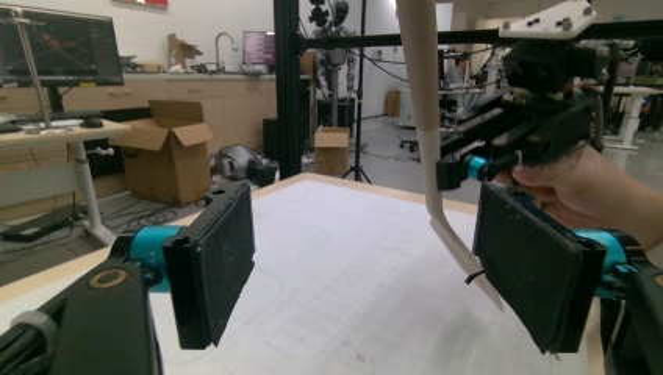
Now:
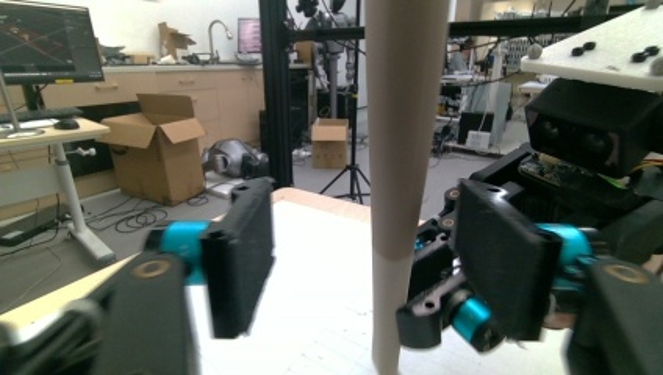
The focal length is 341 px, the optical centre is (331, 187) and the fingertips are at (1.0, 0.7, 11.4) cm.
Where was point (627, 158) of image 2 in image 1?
[558, 80]
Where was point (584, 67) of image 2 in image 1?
[531, 30]
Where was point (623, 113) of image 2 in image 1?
[553, 54]
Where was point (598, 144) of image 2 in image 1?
[542, 74]
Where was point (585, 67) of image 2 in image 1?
[532, 30]
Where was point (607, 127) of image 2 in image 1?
[546, 62]
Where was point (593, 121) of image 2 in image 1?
[539, 59]
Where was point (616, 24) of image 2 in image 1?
[554, 9]
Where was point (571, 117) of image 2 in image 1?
[527, 59]
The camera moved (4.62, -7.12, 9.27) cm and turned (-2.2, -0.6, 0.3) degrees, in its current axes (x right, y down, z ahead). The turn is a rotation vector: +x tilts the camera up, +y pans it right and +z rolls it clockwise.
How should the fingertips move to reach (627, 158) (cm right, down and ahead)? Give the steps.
In image 1: (558, 80)
Lens distortion: small
Without the rotation = (558, 80) rotated by (2.2, 0.6, -0.3) degrees = (566, 63)
Disparity in y = 63 - 158 = -95 px
Pixels from centre = 63 - 187 = -124 px
Depth = (focal length * move down - pixels from centre * move ahead) / disparity = (341 * (-7.12) - (-124) * 9.27) / (-95) = (-2427.92 - (-1149.48)) / (-95) = -1278.44 / (-95) = 13.5 cm
Right of the camera ~ 11.9 cm
Down from the camera ~ -1.2 cm
From the fingertips = (right, down, depth) - fingertips = (11.9, -1.2, 13.5) - (1.0, 0.7, 11.4) = (10.9, -1.9, 2.1) cm
If I closed now, would that point be between the fingertips? no
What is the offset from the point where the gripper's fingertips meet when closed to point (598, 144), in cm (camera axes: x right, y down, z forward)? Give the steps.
In image 1: (542, 74)
Lens distortion: small
Without the rotation = (542, 74) rotated by (2.2, 0.6, -0.3) degrees = (549, 57)
Disparity in y = 57 - 144 = -87 px
Pixels from centre = 57 - 187 = -130 px
Depth = (focal length * move down - pixels from centre * move ahead) / disparity = (341 * (-7.12) - (-130) * 9.27) / (-87) = (-2427.92 - (-1205.1)) / (-87) = -1222.82 / (-87) = 14.1 cm
Right of the camera = (x - centre x) * depth / focal length = (598 - 331) * 14.1 / 341 = 11.0 cm
Down from the camera = (y - centre y) * depth / focal length = (144 - 187) * 14.1 / 341 = -1.8 cm
From the fingertips = (right, down, depth) - fingertips = (11.0, -1.8, 14.1) - (1.0, 0.7, 11.4) = (10.0, -2.5, 2.7) cm
If I closed now, would that point be between the fingertips? no
